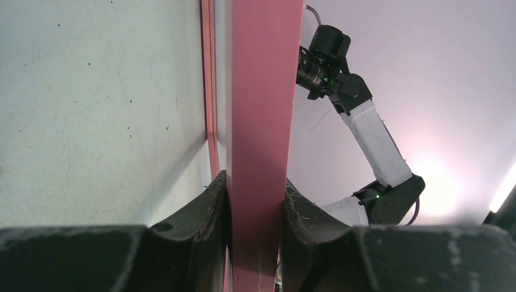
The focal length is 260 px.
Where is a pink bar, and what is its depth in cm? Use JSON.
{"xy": [266, 27], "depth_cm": 7.3}
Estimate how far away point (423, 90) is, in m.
0.708
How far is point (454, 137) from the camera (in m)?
0.769
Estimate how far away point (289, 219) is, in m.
0.084
